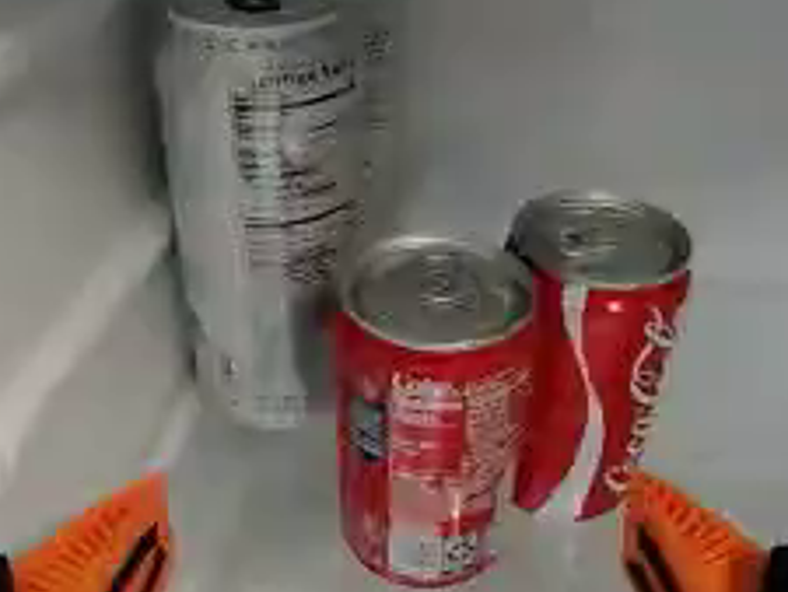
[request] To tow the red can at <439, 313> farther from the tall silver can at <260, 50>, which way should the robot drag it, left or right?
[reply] right
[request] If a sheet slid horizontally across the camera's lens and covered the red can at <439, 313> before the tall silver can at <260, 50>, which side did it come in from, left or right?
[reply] right
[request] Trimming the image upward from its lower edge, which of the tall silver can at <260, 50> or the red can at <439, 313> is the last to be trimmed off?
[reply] the tall silver can
